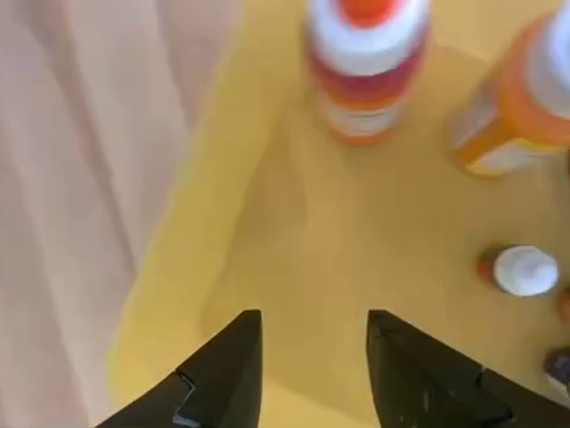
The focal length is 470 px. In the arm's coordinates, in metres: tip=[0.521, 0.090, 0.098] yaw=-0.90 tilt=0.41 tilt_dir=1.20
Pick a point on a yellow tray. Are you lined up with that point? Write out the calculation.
Yellow tray: pixel (296, 273)
Where the gripper would land: (351, 299)
Error right in the picture ≈ -0.025 m
Error up in the picture ≈ 0.011 m
Picture right, in the arm's axes = (cos(yaw), sin(yaw)) = (cos(-0.90), sin(-0.90)) = (0.622, -0.783)
Picture up, in the arm's axes = (-sin(yaw), cos(yaw)) = (0.783, 0.622)
Move = error right × picture right + error up × picture up = -0.025 × (0.622, -0.783) + 0.011 × (0.783, 0.622) = (-0.007, 0.026) m
Goal = tip + move = (0.521, 0.090) + (-0.007, 0.026) = (0.514, 0.116) m
Length of the move = √((-0.007)² + 0.026²) = 0.027 m
Lined up (within 0.02 m)? 0.027 ≥ 0.02, so no
